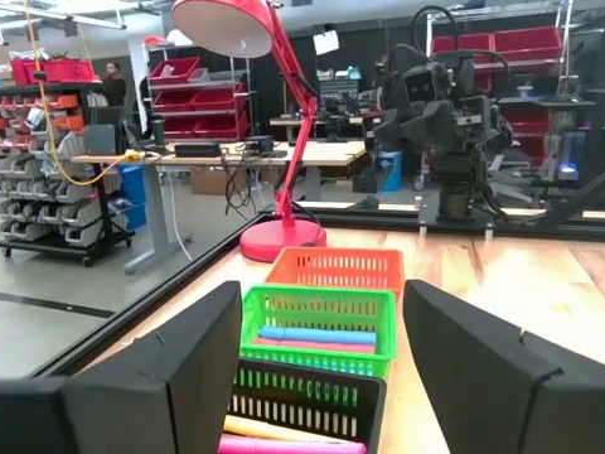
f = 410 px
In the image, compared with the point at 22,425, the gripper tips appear higher.
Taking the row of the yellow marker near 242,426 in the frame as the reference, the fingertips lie above it.
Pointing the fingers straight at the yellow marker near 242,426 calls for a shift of 4.6 centimeters left and 18.6 centimeters down.
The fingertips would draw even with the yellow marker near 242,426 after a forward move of 13.8 centimeters.
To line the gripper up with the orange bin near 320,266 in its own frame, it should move 2.9 centimeters right and 16.9 centimeters down.
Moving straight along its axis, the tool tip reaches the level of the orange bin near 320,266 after 38.5 centimeters.
